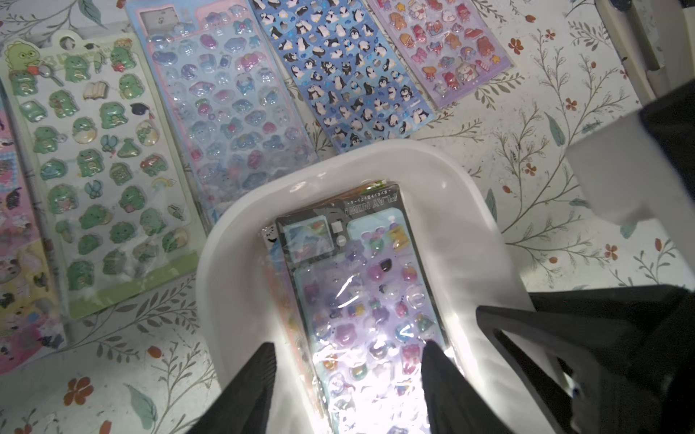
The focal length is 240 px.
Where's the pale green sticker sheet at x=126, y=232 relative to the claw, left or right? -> left
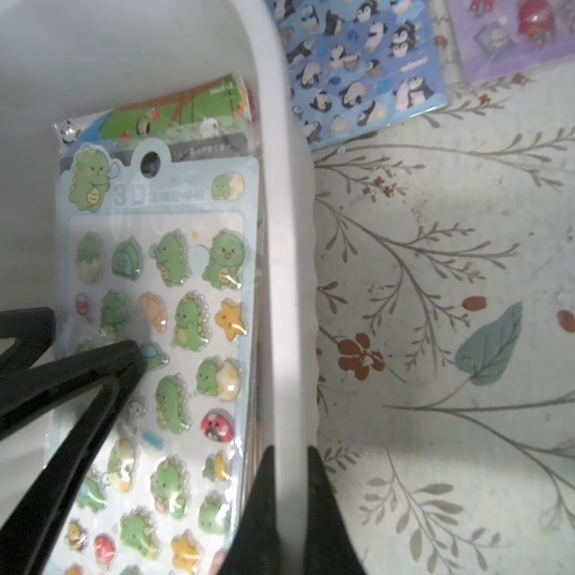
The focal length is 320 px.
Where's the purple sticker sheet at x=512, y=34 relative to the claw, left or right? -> right
